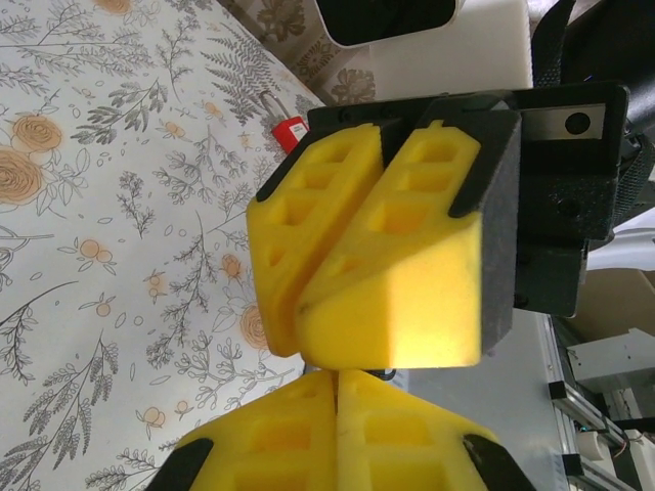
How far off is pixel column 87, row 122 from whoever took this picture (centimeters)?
approx. 29.6 cm

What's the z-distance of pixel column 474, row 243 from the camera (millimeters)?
approx. 73 mm

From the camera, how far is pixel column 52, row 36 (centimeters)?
approx. 30.5 cm

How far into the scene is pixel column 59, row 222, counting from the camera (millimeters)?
approx. 256 mm

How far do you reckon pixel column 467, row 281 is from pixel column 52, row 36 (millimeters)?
approx. 373 mm

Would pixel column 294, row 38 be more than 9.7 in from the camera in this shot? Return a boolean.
true

